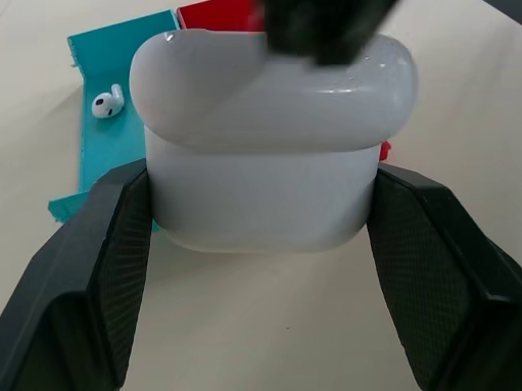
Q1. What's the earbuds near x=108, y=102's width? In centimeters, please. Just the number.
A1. 2.4

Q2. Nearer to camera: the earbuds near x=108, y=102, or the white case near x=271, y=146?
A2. white case

